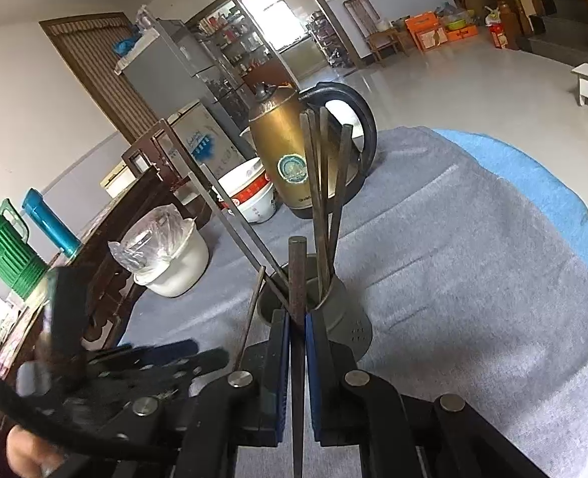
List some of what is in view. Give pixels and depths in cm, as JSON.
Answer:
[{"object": "dark chopstick", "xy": [297, 275], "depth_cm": 13.7}, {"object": "holder", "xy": [346, 320], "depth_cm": 26.9}]

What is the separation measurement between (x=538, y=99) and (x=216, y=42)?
412.2 centimetres

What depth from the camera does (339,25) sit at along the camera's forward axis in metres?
3.547

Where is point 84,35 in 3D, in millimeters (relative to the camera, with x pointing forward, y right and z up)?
(2037, -2097, 2033)

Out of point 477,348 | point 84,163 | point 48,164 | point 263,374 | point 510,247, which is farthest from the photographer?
point 84,163

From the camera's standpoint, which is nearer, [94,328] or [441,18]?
[94,328]

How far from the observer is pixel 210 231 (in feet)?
2.491

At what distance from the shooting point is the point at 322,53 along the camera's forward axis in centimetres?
406.6

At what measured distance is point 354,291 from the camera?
36.6cm

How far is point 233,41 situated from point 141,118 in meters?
2.205

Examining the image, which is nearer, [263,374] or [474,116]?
[263,374]

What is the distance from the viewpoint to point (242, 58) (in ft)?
12.973

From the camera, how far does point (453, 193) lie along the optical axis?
1.250 ft

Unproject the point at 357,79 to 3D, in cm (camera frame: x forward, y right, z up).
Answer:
(352.4, 81.5, 204.1)

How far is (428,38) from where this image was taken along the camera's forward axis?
301.1cm

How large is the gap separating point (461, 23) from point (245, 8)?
298.5cm

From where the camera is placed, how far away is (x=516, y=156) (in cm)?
35.4

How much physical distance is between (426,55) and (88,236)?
3.774 m
